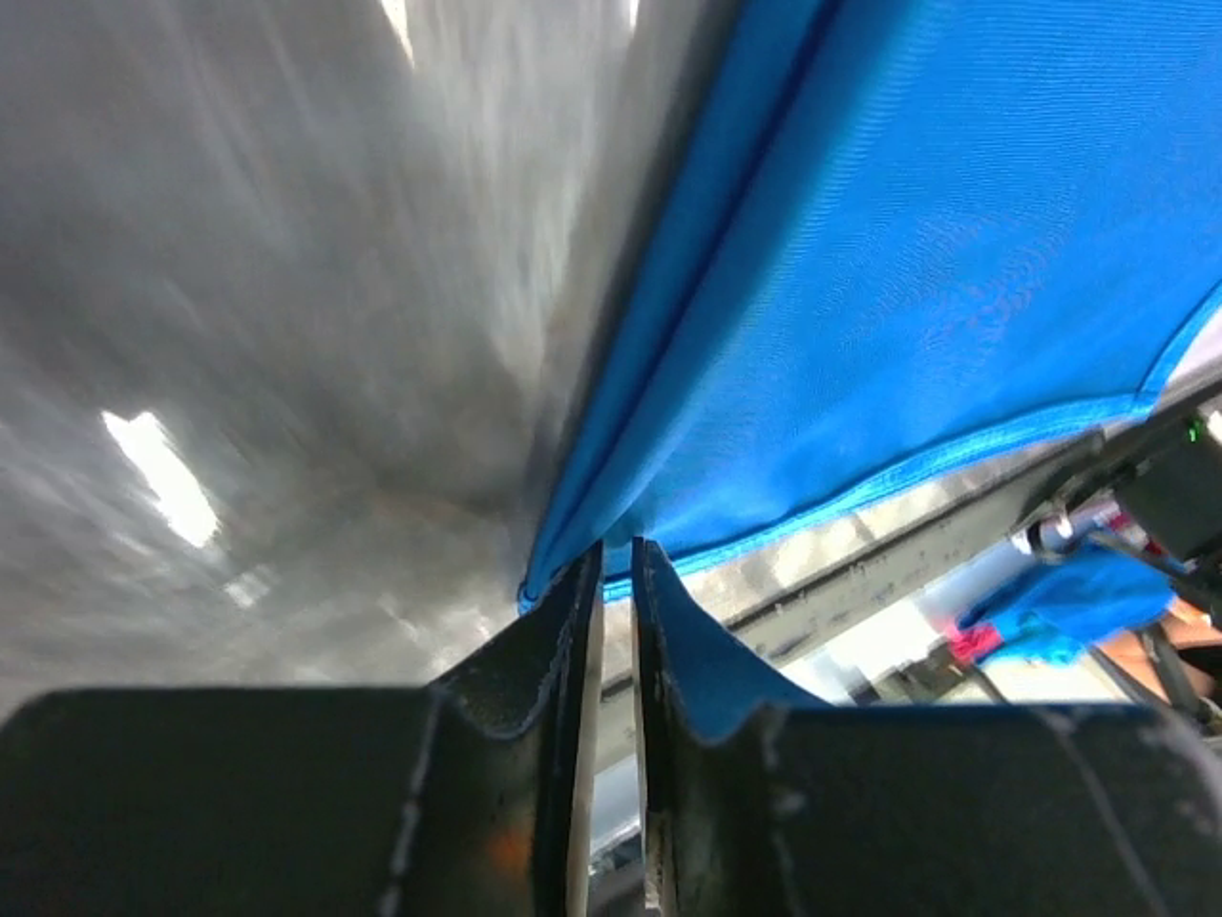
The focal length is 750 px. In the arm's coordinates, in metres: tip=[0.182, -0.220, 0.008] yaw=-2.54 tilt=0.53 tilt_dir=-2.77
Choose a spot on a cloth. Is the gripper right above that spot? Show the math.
Cloth: at (936, 253)
Spot straight below the gripper: (611, 552)
Gap right in the picture: about 0.069 m
Gap up in the picture: about 0.045 m
Picture right, in the arm's axes = (cos(yaw), sin(yaw)) = (cos(-2.54), sin(-2.54)) = (-0.824, -0.566)
Picture up, in the arm's axes = (-sin(yaw), cos(yaw)) = (0.566, -0.824)
Move = gap right * picture right + gap up * picture up = 0.069 * (-0.824, -0.566) + 0.045 * (0.566, -0.824) = (-0.031, -0.076) m
New position = tip + move = (0.182, -0.220) + (-0.031, -0.076) = (0.151, -0.296) m
Length of the move = sqrt((-0.031)^2 + (-0.076)^2) = 0.082 m
Lined up (within 0.02 m)? 0.082 >= 0.02, so no
